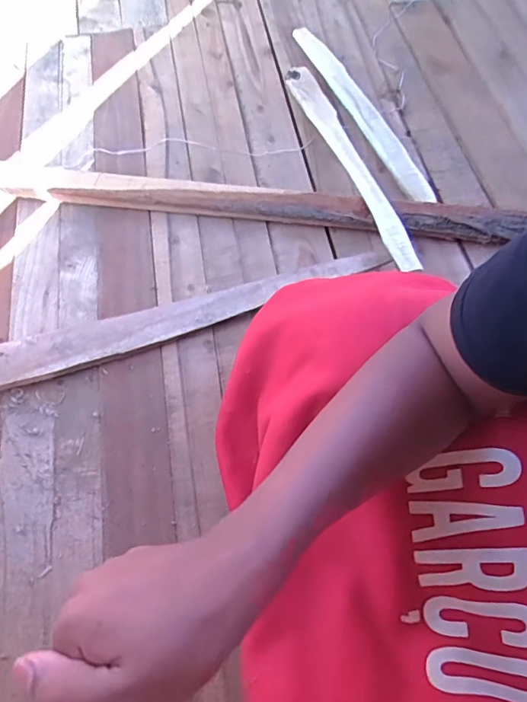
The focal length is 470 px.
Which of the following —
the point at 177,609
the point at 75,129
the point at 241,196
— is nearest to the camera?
the point at 177,609

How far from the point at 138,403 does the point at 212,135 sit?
48.2cm

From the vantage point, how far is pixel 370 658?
1.333 ft

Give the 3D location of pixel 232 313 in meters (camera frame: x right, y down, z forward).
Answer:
(-0.041, -0.050, 0.628)

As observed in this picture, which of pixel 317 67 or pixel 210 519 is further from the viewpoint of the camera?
pixel 317 67

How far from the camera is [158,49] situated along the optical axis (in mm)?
901

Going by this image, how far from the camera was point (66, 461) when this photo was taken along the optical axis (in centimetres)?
56.3

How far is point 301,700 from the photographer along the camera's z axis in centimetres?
40.3

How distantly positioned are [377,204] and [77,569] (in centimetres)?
59.9

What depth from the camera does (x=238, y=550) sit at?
25.8 cm

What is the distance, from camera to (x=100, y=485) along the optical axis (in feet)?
1.80

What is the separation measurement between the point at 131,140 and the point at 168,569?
2.363ft

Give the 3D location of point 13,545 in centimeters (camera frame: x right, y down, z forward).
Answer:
(-27.5, 21.4, 52.0)

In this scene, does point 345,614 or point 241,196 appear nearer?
point 345,614

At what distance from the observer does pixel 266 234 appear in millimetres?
710

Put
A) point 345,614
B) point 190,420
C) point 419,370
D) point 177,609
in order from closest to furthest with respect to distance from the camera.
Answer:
point 177,609 < point 419,370 < point 345,614 < point 190,420

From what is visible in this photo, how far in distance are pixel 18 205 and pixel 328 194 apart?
0.48 metres

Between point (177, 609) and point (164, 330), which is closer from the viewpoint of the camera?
point (177, 609)

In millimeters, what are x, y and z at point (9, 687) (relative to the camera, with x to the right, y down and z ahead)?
(-246, 326, 459)

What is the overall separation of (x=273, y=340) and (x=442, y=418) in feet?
0.71

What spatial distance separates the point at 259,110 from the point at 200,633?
0.82m

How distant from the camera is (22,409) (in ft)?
1.95

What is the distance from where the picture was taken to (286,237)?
0.71 meters
